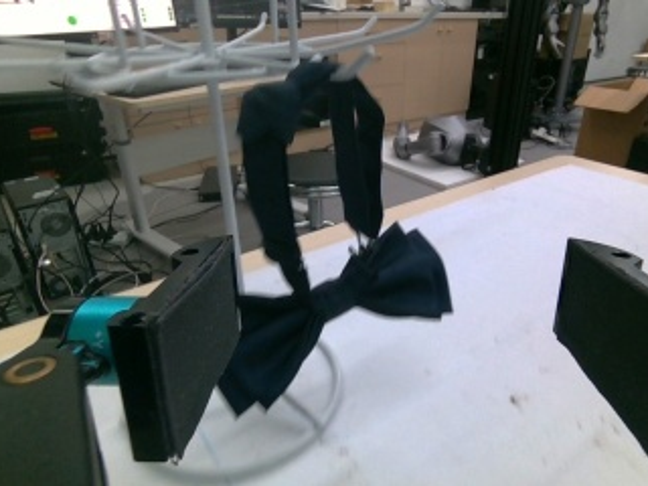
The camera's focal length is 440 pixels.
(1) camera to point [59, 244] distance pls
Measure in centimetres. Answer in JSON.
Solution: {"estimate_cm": 147}
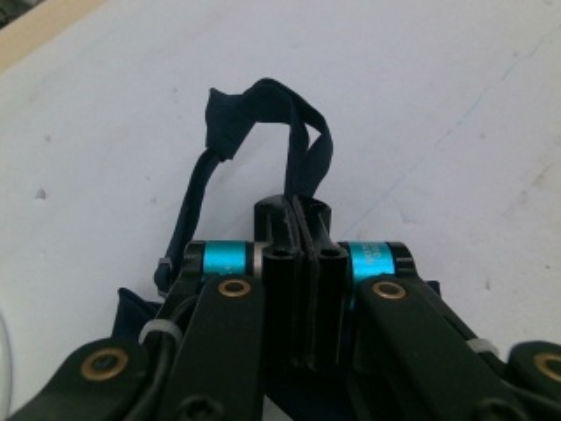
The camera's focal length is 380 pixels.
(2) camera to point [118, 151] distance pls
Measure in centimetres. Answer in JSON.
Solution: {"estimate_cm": 18}
